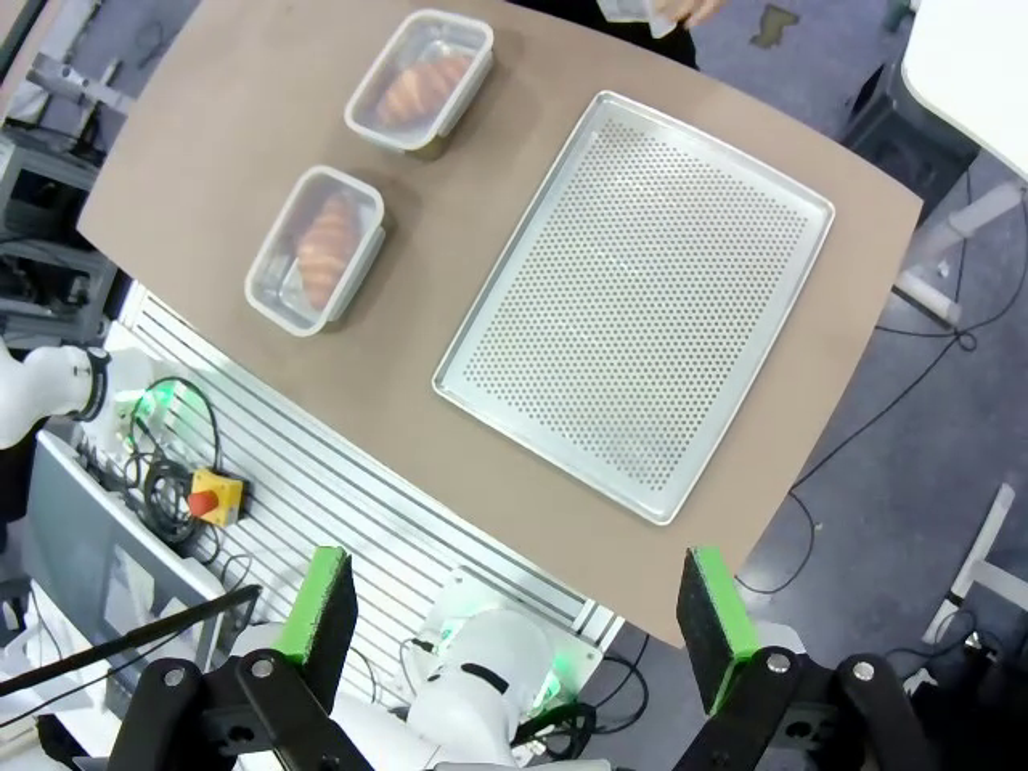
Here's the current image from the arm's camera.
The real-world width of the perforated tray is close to 0.309 meters.
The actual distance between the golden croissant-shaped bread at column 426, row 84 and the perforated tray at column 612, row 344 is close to 0.414 meters.
